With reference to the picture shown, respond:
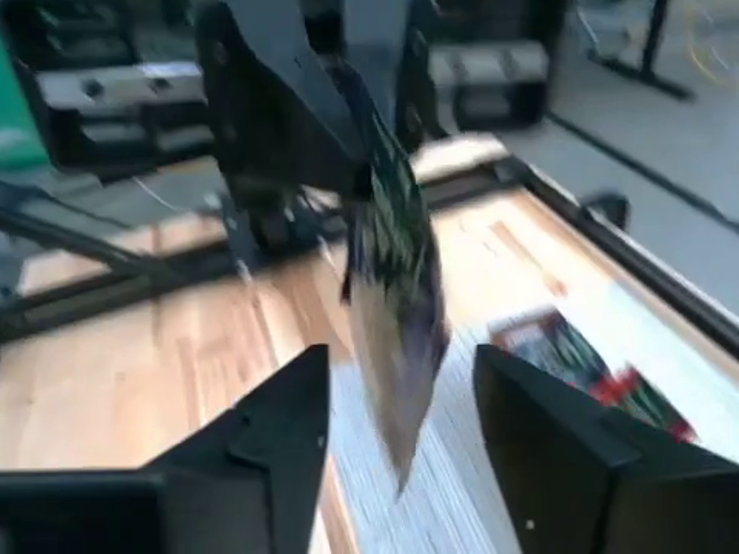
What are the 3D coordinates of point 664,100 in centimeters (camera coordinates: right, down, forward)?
(167.9, -100.6, 283.7)

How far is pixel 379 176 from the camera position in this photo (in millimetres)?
109

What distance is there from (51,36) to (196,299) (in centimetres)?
50.4

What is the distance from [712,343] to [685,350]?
0.093 ft

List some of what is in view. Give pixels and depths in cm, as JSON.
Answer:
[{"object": "dark tea packet", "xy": [394, 293], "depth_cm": 10.7}]

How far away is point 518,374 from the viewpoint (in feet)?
0.287

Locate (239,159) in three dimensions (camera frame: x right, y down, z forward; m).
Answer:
(-0.043, -0.039, 0.162)

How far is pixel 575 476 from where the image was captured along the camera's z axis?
0.066 m

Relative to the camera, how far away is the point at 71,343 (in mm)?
589

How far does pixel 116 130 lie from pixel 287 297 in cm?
44.8

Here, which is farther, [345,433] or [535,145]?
[535,145]

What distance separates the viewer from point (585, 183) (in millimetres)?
2290

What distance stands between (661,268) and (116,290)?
0.657 metres

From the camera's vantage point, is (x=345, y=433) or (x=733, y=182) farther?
(x=733, y=182)

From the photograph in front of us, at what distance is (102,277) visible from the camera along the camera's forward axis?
648 millimetres

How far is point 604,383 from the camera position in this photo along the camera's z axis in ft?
1.320

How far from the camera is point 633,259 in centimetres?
57.5

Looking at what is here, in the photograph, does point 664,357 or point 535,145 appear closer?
point 664,357
